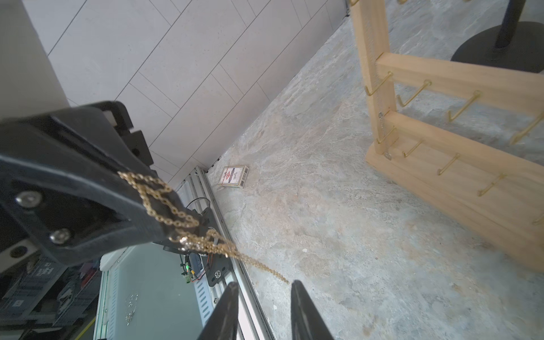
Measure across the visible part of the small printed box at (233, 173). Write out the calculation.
Actual size ≈ 6.3 cm
Opposite edges: (232, 187), (234, 166)
Apparent size = √((234 - 232)² + (187 - 166)²) = 21 px
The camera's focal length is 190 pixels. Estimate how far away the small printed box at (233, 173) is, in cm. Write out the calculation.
Depth = focal length × actual size / apparent size = 190 × 6.3 / 21 = 57.0 cm
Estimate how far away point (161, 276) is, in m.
0.574
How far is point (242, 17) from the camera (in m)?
0.545
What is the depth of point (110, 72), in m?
0.486
